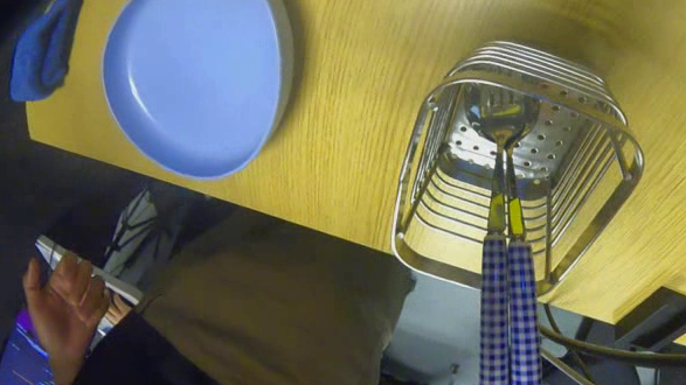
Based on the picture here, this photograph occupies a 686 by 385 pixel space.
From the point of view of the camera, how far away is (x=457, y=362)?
1.431 meters

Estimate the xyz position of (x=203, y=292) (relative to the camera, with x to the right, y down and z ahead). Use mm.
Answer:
(-161, 110, 396)

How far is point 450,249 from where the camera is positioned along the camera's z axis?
283 millimetres

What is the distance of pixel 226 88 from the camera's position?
0.267 meters

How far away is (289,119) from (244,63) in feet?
0.197

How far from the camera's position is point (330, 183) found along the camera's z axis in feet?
0.954

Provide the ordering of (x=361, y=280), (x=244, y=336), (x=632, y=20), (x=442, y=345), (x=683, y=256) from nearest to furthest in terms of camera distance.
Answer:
(x=632, y=20), (x=683, y=256), (x=244, y=336), (x=361, y=280), (x=442, y=345)

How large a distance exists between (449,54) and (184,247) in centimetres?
41.3

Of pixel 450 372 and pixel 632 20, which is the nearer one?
pixel 632 20

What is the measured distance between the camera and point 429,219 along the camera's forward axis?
0.275 meters

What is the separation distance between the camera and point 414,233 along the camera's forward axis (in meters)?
0.290

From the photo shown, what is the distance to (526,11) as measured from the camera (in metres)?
0.164

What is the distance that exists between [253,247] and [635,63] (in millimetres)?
417

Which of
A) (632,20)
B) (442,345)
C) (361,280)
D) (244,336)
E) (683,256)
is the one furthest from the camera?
(442,345)

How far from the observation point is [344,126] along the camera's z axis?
25.5cm

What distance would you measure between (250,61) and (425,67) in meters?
0.118

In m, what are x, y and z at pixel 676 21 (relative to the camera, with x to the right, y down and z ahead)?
(0.146, -0.120, 0.125)

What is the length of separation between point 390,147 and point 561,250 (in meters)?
0.147

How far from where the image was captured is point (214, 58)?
255 mm

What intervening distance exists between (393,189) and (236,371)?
0.244 m

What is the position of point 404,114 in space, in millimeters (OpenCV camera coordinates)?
(34, -55, 231)

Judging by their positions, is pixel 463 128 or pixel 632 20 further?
pixel 463 128
